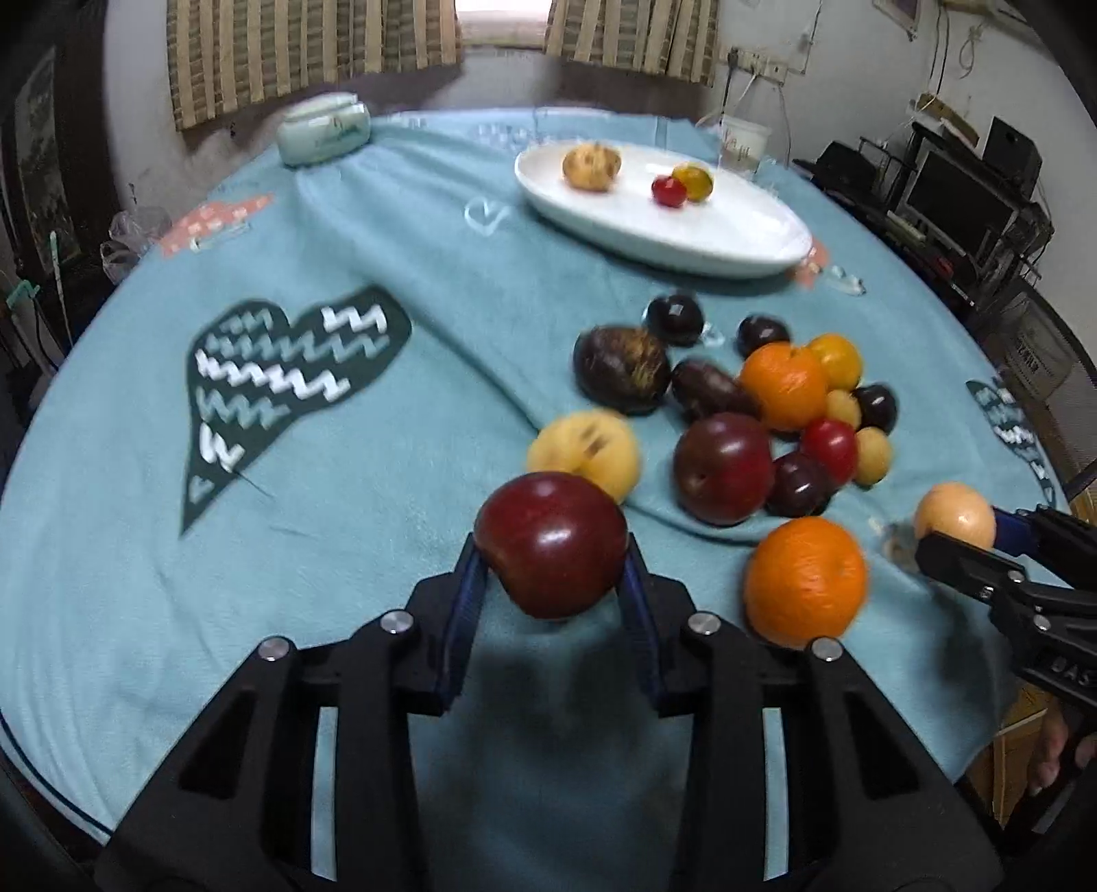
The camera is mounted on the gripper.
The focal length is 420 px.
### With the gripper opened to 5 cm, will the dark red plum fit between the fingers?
yes

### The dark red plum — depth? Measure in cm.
Maybe 10 cm.

